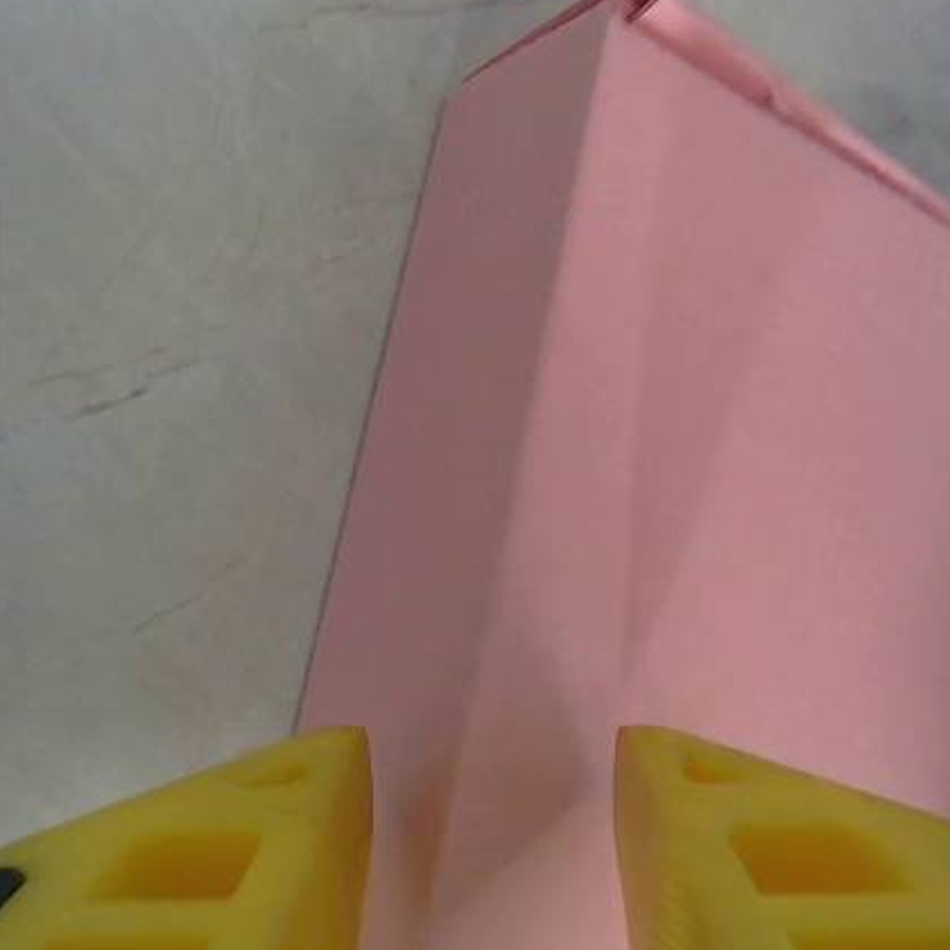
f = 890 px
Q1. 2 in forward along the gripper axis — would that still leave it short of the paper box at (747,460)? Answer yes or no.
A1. no

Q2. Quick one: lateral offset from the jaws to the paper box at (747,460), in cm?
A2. right by 3.2 cm

